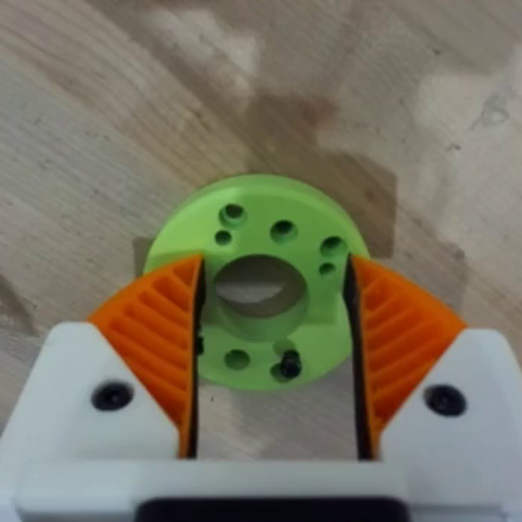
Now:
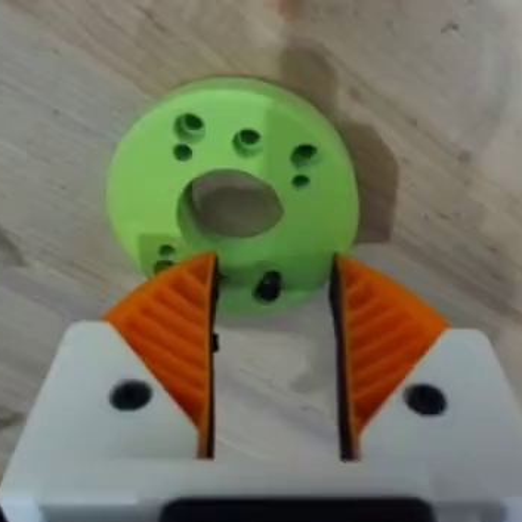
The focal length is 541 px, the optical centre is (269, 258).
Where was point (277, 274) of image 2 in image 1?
[296, 354]
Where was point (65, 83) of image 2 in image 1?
[110, 167]
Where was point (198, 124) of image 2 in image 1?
[238, 214]
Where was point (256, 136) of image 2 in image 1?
[290, 227]
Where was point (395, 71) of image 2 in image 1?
[406, 179]
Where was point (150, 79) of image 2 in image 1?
[189, 169]
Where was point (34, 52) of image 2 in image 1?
[86, 137]
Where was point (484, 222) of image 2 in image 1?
[474, 314]
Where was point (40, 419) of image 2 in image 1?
on the gripper
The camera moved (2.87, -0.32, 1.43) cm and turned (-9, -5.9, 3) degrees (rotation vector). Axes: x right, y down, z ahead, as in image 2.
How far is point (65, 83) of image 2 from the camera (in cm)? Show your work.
In image 1: (110, 167)
Lens distortion: small
With the camera's turn undone = (110, 167) rotated by (9, 5.9, -3) degrees = (157, 87)
Disparity in x = 157 - 65 = 92 px
Pixels from centre = 157 - 269 = -112 px
Depth = (focal length · move right - pixels from centre · move ahead) / disparity = (541 · 2.87 - (-112) · 1.43) / 92 = (1552.67 - (-160.16)) / 92 = 1712.83 / 92 = 18.6 cm
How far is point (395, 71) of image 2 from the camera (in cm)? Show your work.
In image 1: (406, 179)
Lens distortion: small
With the camera's turn undone = (406, 179) rotated by (9, 5.9, -3) degrees = (467, 76)
Disparity in x = 467 - 395 = 72 px
Pixels from centre = 467 - 269 = 198 px
Depth = (focal length · move right - pixels from centre · move ahead) / disparity = (541 · 2.87 - 198 · 1.43) / 72 = (1552.67 - 283.14) / 72 = 1269.53 / 72 = 17.6 cm
